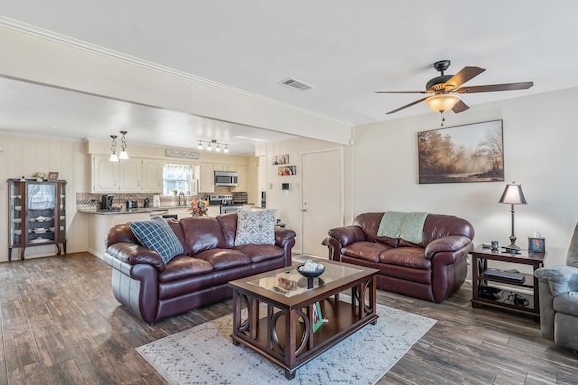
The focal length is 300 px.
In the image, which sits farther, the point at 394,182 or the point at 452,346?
the point at 394,182

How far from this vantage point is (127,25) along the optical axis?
2.17 m

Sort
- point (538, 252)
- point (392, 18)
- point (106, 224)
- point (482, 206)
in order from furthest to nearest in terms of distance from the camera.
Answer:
1. point (106, 224)
2. point (482, 206)
3. point (538, 252)
4. point (392, 18)

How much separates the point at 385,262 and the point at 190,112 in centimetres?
298

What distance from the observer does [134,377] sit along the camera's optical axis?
7.15 ft

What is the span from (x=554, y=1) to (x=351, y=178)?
3767mm

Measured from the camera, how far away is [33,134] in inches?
237

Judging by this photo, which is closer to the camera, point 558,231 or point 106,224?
point 558,231

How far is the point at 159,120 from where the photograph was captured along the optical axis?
4796 mm

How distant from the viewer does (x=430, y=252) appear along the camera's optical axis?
3.59m

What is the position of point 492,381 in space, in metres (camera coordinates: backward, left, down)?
(-2.13, -1.40, 1.30)

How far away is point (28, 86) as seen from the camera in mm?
3332

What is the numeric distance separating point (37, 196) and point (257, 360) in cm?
625

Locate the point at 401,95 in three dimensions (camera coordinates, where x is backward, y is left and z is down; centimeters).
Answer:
(-387, -144, -124)

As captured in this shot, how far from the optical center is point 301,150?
627 cm

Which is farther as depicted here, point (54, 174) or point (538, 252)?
point (54, 174)

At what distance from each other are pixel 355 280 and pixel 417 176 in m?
2.71

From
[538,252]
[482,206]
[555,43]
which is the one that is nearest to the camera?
[555,43]

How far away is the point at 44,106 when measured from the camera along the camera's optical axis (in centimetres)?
407

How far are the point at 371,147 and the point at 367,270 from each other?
9.30 feet

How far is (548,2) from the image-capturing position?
6.48ft

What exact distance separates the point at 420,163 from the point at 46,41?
467 cm

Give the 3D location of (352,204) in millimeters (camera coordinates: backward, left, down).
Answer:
(-5559, -1162, 215)
